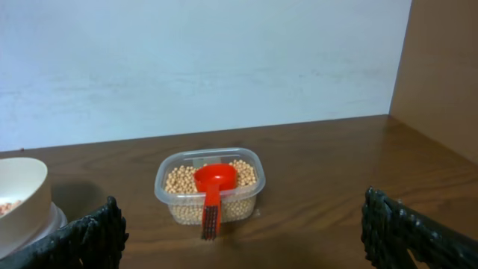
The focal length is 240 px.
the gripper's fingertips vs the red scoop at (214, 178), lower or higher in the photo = lower
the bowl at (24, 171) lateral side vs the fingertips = left
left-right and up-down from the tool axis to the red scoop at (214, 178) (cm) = left 3.6 and down 15.2
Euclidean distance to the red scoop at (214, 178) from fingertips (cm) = 29.3
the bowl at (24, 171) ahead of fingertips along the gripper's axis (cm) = 22.2
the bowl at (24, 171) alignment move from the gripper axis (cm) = left 31.2 and down 12.5
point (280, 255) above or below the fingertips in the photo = below
